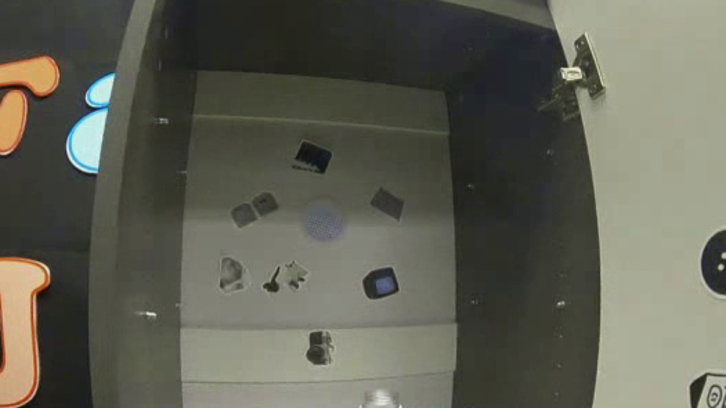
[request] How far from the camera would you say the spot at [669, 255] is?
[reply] about 27.6 centimetres
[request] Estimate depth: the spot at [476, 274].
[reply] about 52.2 centimetres
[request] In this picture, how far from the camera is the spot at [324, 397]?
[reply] about 47.7 centimetres
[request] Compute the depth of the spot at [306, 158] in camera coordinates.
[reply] about 55.7 centimetres
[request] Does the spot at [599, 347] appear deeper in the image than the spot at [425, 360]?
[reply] no
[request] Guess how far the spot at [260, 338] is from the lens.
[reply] about 47.6 centimetres
